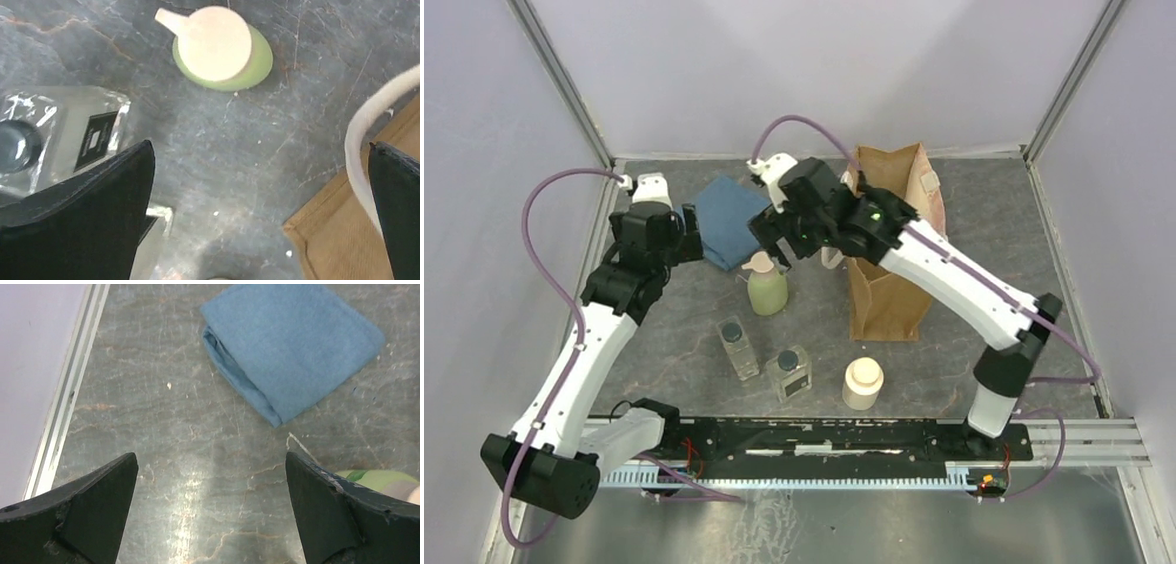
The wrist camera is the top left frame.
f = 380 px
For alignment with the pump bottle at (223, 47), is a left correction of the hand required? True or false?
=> True.
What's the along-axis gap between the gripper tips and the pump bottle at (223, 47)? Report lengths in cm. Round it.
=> 10
